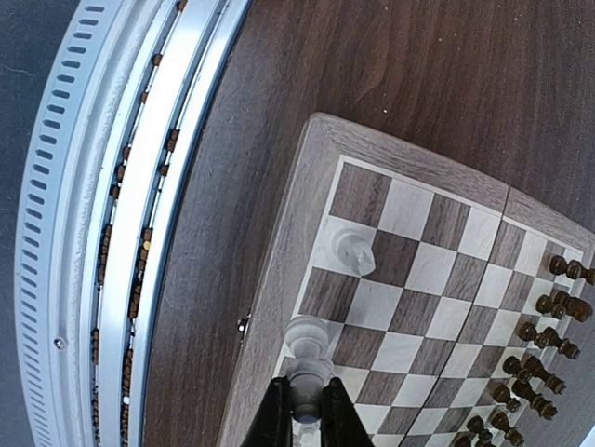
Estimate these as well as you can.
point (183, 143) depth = 18 cm
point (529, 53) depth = 20 cm
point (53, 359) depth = 19 cm
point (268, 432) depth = 6 cm
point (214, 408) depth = 21 cm
